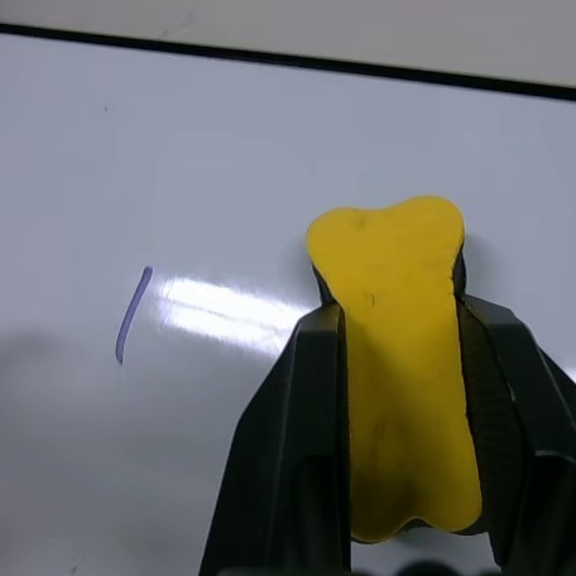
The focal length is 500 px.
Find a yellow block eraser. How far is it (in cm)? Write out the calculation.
Location: (397, 363)
Endpoints: (382, 209), (422, 520)
Size in pixels = sqrt((422 - 382)**2 + (520 - 209)**2) = 314 px
Physical size ~ 6.3 cm
Distance = focal length * physical size / size in pixels = 500 * 6.3 / 314 = 10.0 cm
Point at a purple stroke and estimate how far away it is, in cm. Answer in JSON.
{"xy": [130, 312], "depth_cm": 13.1}
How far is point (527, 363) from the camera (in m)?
0.072
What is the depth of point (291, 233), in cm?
13.1
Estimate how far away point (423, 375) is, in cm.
9.3
